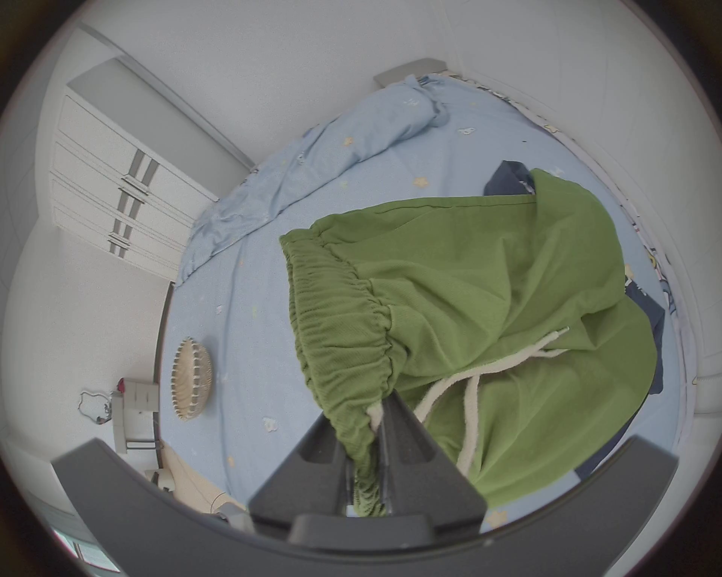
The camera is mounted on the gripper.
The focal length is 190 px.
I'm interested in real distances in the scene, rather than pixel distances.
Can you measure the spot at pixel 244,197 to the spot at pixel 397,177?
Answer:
~69 centimetres.
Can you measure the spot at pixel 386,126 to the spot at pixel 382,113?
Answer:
~6 centimetres.
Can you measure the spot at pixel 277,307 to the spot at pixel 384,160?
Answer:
~48 centimetres.
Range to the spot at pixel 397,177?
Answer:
~43 centimetres.
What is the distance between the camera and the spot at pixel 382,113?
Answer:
~45 centimetres.
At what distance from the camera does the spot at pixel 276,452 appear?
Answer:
~32 centimetres.
